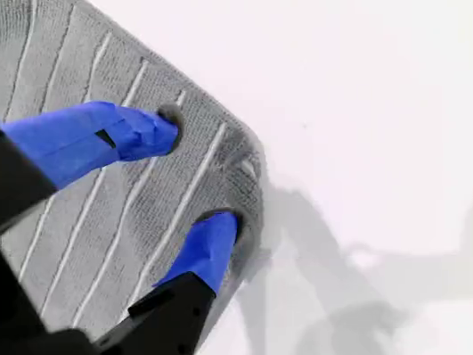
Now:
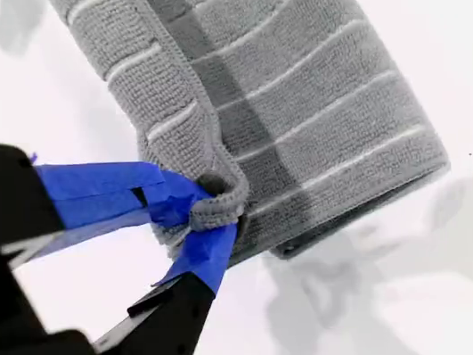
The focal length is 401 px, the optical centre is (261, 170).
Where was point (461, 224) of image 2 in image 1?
out of view
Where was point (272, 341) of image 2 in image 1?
out of view
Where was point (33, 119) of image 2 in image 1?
out of view
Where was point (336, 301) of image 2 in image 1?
out of view
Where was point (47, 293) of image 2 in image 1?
out of view
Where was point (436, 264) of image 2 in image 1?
out of view
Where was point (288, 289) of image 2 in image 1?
out of view
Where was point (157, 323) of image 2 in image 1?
on the gripper
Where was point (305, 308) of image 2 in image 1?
out of view
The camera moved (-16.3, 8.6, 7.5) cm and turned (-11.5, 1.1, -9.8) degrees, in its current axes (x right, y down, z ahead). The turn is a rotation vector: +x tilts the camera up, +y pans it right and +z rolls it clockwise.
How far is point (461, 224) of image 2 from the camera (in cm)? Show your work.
Match in image 1: out of view, so can't triangulate
Depth: about 17.8 cm
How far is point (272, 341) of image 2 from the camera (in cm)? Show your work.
Match in image 1: out of view, so can't triangulate
Depth: about 22.3 cm
